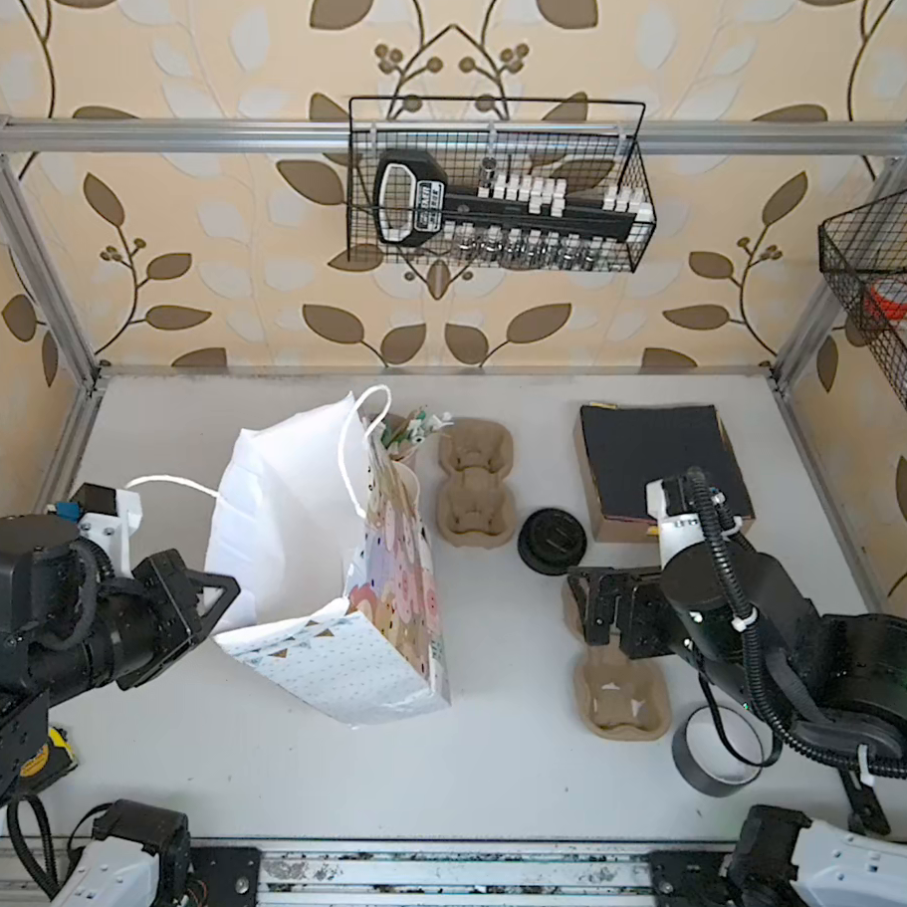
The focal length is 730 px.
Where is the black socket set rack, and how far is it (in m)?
(510, 210), 0.852 m
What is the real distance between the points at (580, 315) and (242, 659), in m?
0.828
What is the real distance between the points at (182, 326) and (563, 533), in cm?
68.8
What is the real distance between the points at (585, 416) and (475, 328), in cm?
24.0
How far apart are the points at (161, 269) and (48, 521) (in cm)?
73.6
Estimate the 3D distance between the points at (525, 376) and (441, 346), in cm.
14.8
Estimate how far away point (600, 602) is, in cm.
58.5
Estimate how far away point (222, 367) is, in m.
1.267
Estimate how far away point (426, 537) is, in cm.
80.6
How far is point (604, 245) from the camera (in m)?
0.875
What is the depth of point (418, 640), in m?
0.673
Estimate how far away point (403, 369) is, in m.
1.271
